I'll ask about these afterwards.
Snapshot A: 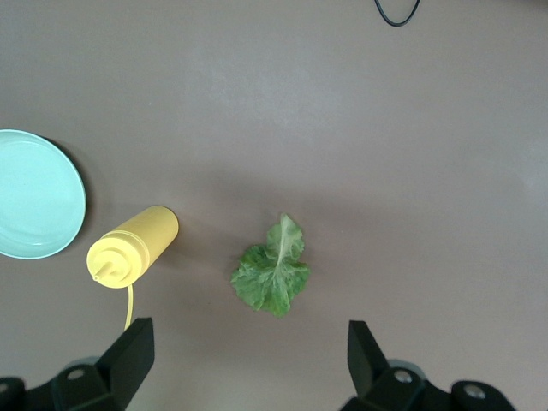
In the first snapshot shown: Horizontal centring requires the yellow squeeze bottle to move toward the right.
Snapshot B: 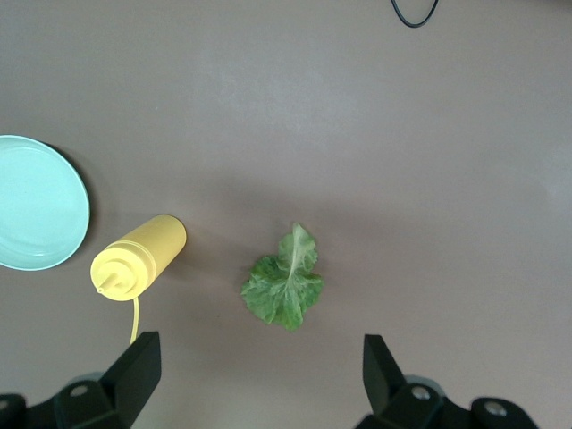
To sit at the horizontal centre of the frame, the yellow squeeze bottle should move right.
